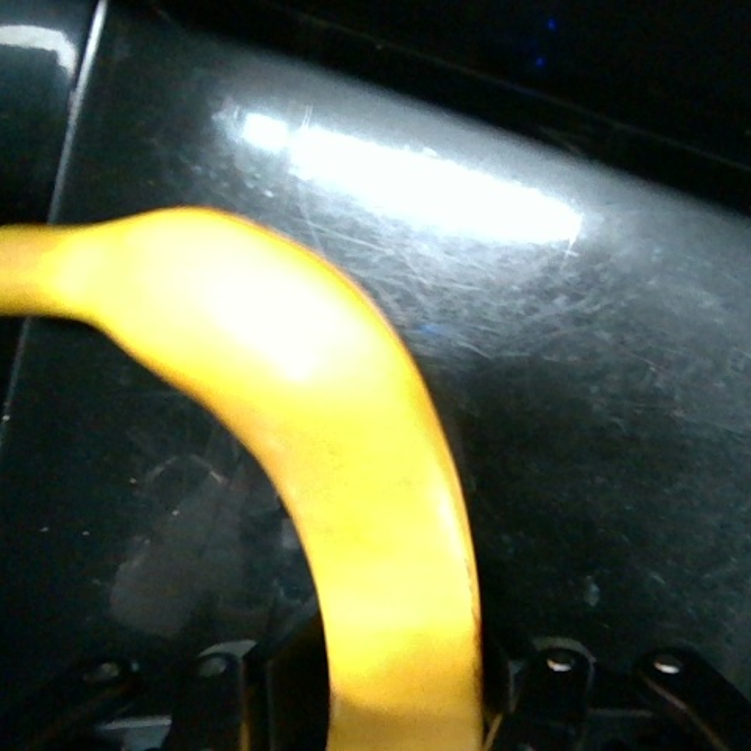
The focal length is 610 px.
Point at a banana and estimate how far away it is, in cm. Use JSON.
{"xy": [341, 470], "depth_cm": 11.9}
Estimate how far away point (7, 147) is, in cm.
12.7
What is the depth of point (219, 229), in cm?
12.2
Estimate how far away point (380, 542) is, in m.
0.12
